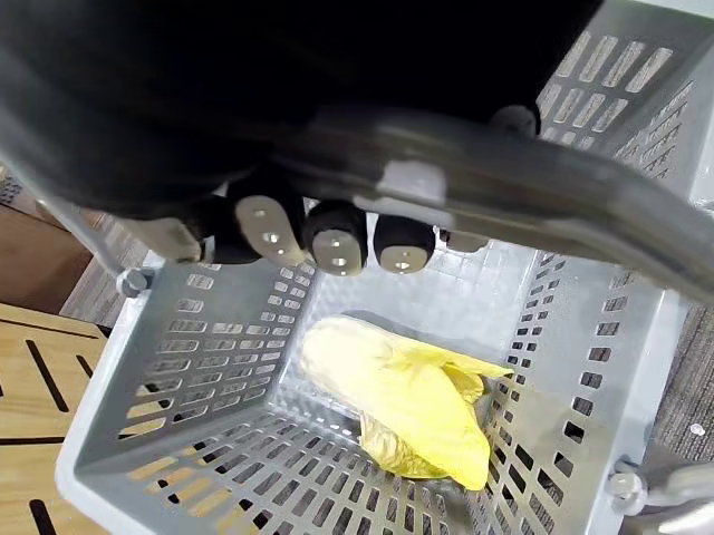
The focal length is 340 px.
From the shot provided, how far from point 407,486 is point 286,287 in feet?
0.69

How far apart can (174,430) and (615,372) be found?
0.28m

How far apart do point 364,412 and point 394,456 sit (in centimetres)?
4.5

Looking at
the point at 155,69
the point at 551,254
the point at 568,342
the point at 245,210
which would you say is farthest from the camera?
the point at 551,254

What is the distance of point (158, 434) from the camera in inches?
9.54

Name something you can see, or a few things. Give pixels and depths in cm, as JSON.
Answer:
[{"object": "yellow leafy vegetable", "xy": [402, 390], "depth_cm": 30.7}, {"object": "grey plastic basket", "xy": [191, 380], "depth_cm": 26.1}]

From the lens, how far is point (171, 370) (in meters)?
0.24

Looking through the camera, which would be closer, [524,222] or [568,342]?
[524,222]

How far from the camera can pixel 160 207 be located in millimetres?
64

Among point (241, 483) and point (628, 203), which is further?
point (241, 483)

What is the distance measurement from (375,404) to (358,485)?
0.219 ft

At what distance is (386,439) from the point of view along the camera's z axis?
301 millimetres

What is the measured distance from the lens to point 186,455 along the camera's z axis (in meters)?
0.24

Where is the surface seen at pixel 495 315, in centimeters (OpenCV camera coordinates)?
(14.3, 3.4, 32.5)

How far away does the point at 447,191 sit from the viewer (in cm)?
6.0

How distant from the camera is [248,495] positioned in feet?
0.74

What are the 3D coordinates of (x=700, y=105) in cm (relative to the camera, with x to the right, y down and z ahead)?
(16.4, -8.2, 15.1)

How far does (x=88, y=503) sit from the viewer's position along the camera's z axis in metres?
0.19
